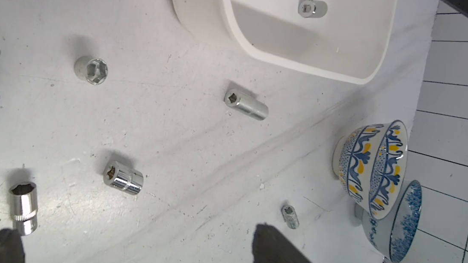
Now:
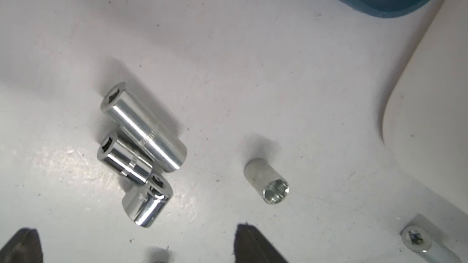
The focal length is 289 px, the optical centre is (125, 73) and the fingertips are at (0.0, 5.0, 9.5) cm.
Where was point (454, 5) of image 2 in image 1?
out of view
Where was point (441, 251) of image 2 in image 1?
[251, 101]
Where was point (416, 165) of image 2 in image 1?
[209, 37]
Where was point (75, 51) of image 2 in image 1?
out of view
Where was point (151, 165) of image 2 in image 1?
out of view
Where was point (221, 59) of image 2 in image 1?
out of view
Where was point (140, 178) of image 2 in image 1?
out of view
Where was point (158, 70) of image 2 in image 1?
out of view
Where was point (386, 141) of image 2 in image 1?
[183, 23]
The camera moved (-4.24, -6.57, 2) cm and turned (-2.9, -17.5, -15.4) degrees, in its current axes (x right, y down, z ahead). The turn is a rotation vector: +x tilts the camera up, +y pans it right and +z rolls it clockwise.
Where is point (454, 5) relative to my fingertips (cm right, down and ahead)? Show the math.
Match in image 1: out of view, so can't triangulate
Depth ≈ 15.0 cm
Right of the camera ≈ 17.2 cm
Down from the camera ≈ -3.3 cm
From the fingertips = (right, down, depth) − fingertips = (17.2, -3.3, 15.0) − (0.0, 5.0, 9.5) = (17.2, -8.3, 5.5) cm
Between the fingers? no
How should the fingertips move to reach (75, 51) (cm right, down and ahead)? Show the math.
Match in image 1: out of view, so can't triangulate
Depth ≈ 13.3 cm
Right of the camera = (x − centre x) × depth / focal length = (75 − 125) × 13.3 / 289 = -2.3 cm
Down from the camera = (y − centre y) × depth / focal length = (51 − 73) × 13.3 / 289 = -1.0 cm
From the fingertips = (right, down, depth) − fingertips = (-2.3, -1.0, 13.3) − (0.0, 5.0, 9.5) = (-2.3, -6.0, 3.8) cm
Between the fingers? no
